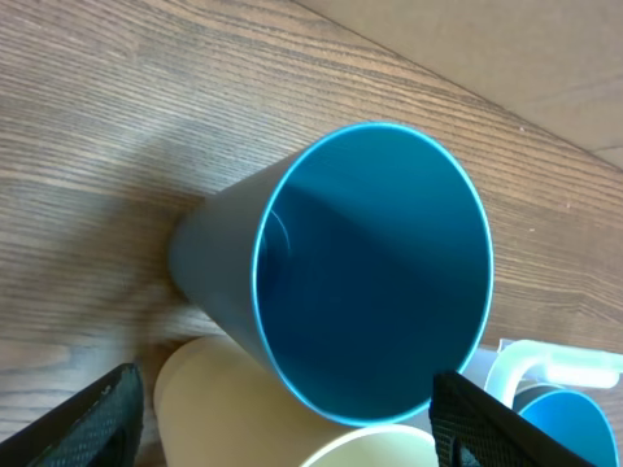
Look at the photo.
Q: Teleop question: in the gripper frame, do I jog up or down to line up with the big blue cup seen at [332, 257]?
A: down
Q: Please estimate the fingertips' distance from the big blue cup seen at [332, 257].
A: 13.5 cm
